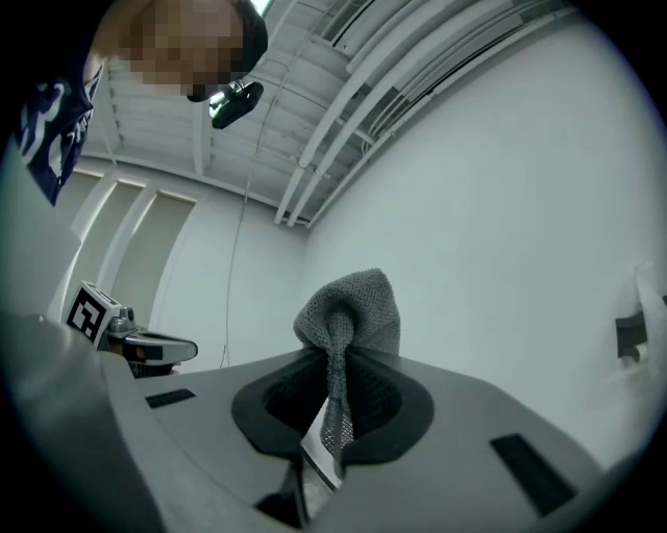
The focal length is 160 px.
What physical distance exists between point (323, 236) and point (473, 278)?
5.302 feet

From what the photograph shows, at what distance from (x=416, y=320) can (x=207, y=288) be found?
2.030 meters

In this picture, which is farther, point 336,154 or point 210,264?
point 210,264

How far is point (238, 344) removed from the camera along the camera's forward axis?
1468mm

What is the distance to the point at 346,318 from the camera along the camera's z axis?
10.3cm

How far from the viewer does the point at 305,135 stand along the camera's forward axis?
148.7 centimetres

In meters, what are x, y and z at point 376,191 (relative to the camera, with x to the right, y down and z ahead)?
(0.319, -0.622, 1.186)

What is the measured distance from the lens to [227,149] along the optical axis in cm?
155.7

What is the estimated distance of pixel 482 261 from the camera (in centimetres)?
46.5

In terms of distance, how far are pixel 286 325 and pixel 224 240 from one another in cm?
136.2

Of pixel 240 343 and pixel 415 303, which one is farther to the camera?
pixel 240 343

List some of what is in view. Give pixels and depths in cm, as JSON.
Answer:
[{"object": "grey cloth", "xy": [353, 305], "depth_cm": 10.2}]

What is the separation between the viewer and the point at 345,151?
1.689 meters

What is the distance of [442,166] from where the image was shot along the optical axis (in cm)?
69.1

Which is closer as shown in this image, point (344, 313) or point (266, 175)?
point (344, 313)

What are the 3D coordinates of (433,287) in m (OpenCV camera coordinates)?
(0.412, 0.087, 0.618)

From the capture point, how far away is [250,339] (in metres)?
1.557

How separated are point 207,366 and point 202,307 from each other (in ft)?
2.107
